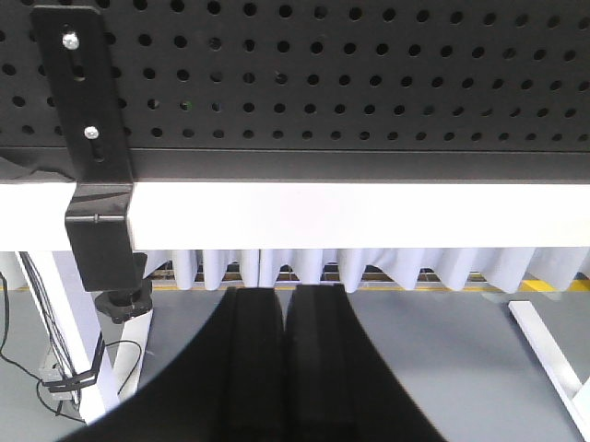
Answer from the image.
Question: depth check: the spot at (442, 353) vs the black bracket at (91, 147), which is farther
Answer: spot at (442, 353)

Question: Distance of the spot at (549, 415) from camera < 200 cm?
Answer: yes

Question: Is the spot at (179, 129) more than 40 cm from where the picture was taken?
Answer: no

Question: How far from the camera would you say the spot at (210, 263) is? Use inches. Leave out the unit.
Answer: 47.9

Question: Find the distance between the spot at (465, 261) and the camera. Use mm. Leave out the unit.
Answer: 1268

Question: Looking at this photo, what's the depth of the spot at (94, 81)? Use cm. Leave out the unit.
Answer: 22.8

